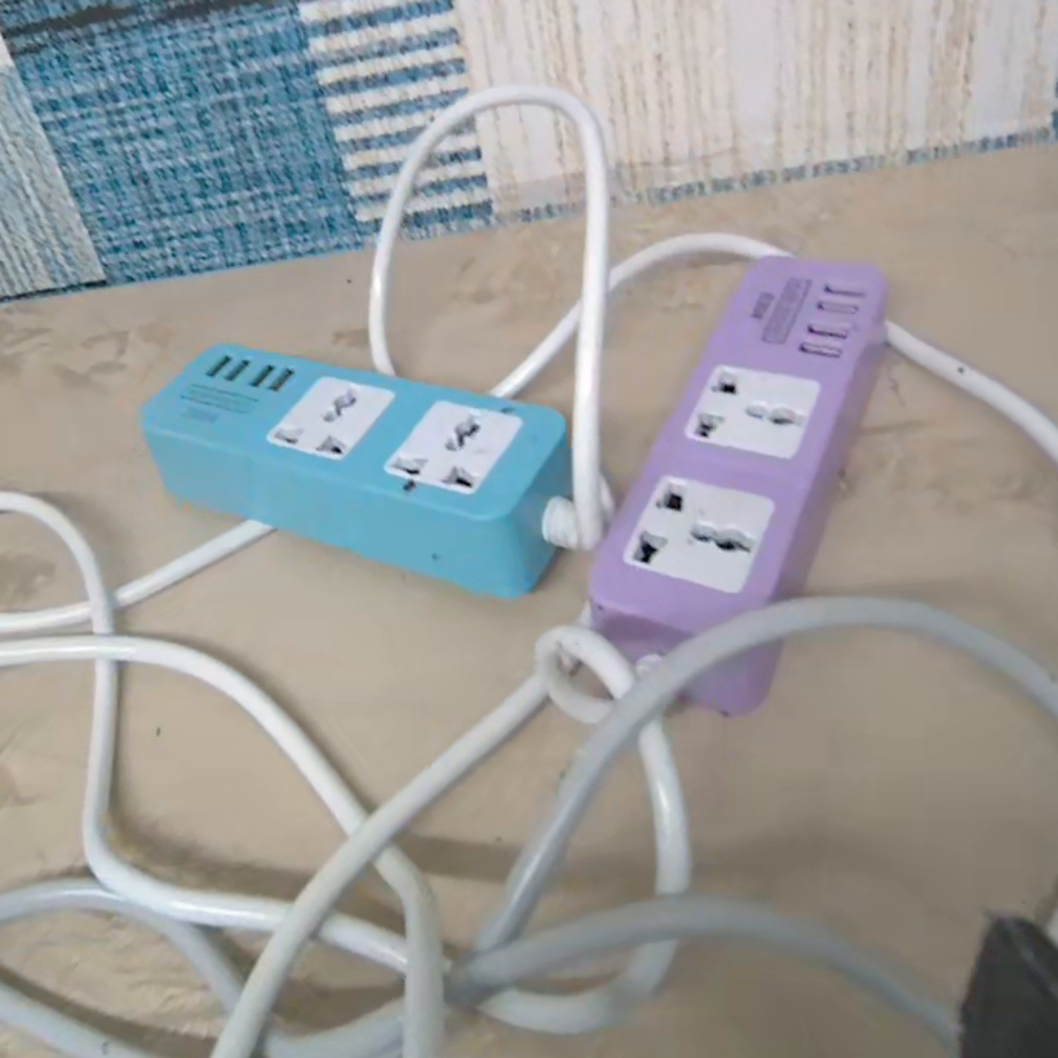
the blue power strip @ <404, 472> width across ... 5.7 cm
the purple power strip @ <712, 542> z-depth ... 28.9 cm
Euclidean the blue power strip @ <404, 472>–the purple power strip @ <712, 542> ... 9.6 cm
